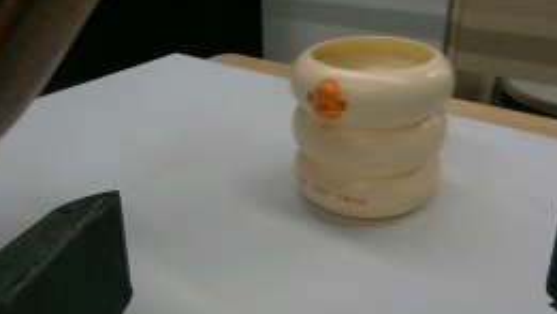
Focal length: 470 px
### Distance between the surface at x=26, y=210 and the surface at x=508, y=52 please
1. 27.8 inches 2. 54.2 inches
2

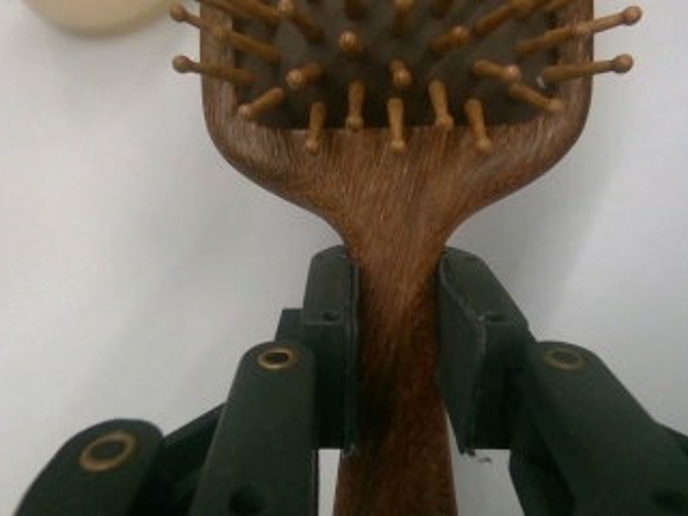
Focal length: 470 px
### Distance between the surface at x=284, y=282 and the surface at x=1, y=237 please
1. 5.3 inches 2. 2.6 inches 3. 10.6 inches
1

